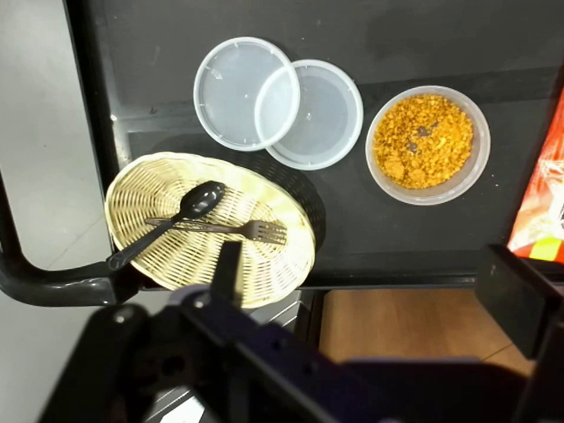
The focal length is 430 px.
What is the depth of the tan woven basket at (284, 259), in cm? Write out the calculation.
Physical span: about 24.2 cm
Edge pixels: (104, 202), (315, 254)
Apparent span = sqrt((315 - 104)^2 + (254 - 202)^2) = 217 px
Depth = focal length * physical span / apparent span = 430 * 24.2 / 217 = 48.0 cm
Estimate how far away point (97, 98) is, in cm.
50.1
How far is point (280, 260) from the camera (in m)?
0.511
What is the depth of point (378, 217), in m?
0.495
